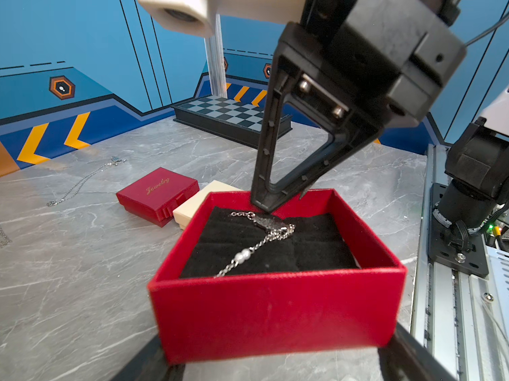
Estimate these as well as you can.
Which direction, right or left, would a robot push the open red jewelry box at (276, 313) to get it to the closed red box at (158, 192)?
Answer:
left
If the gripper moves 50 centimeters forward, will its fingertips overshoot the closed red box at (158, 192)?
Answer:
yep
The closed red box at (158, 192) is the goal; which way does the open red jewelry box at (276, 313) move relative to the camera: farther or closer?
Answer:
farther
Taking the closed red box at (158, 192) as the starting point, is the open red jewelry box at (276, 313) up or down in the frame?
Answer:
down
